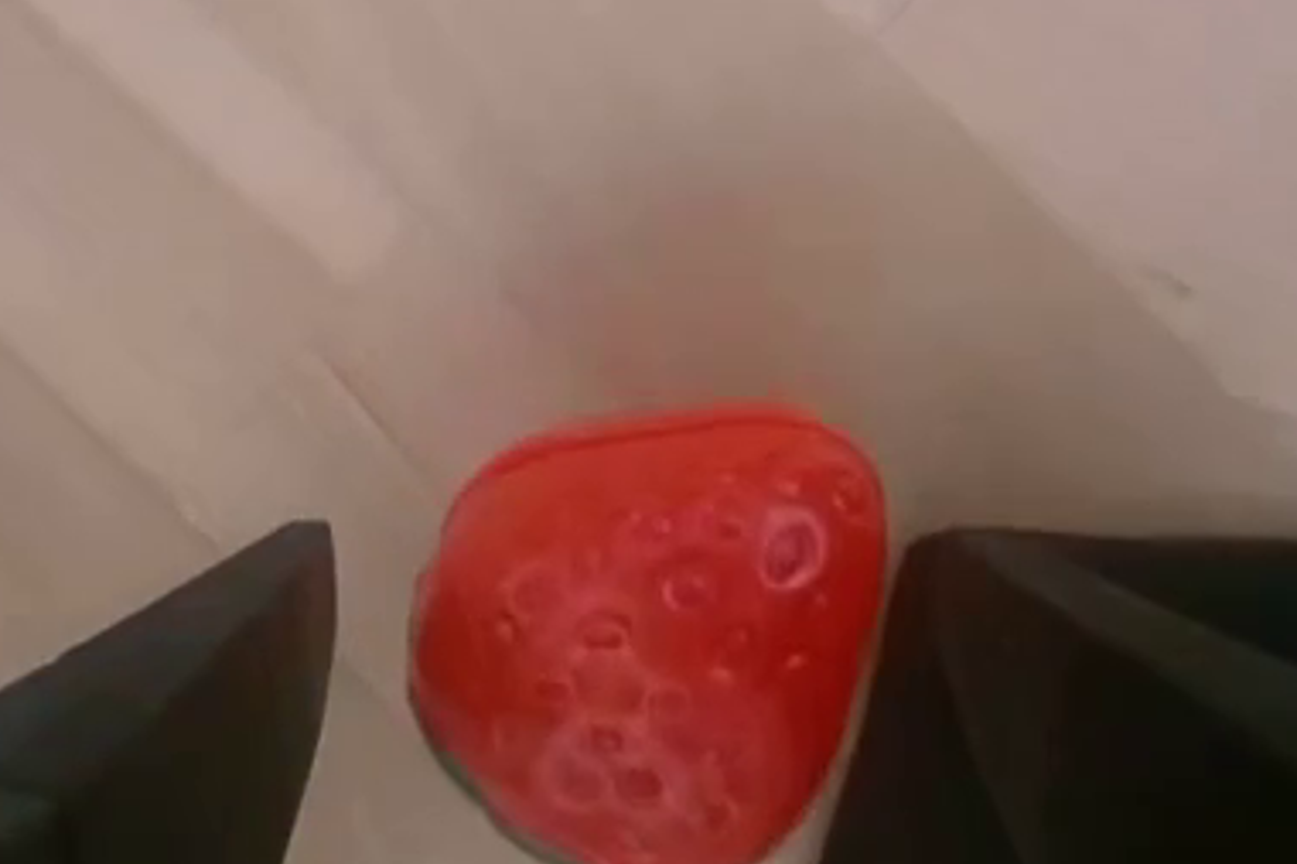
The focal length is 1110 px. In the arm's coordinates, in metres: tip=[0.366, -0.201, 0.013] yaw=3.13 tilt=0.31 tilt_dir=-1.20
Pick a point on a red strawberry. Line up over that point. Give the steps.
Red strawberry: at (646, 636)
Spot straight below the gripper: (652, 588)
Offset right in the image ≈ -0.001 m
Offset up in the image ≈ -0.001 m
Image right, in the arm's axes = (cos(yaw), sin(yaw)) = (cos(3.13), sin(3.13)) = (-1.000, 0.012)
Image up, in the arm's axes = (-sin(yaw), cos(yaw)) = (-0.012, -1.000)
Move = offset right × image right + offset up × image up = -0.001 × (-1.000, 0.012) + (-0.001) × (-0.012, -1.000) = (0.001, 0.001) m
New position = tip + move = (0.366, -0.201) + (0.001, 0.001) = (0.367, -0.200) m
Distance to move = √(0.001² + 0.001²) = 0.001 m
Already lined up (within 0.02 m)? 0.001 < 0.02, so yes
